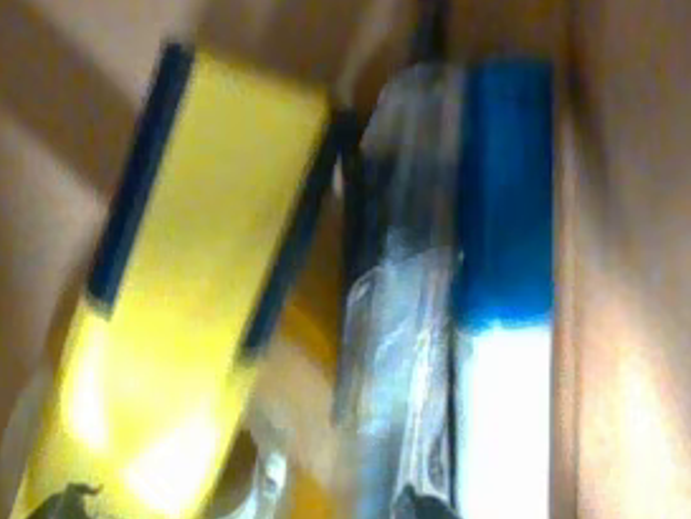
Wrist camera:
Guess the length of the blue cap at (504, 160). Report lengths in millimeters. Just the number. 37
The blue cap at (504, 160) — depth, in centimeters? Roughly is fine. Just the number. 11
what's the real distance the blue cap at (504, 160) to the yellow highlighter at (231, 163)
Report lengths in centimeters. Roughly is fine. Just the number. 4
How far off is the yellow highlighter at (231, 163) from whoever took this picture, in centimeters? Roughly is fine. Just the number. 9
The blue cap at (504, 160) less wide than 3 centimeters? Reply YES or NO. YES
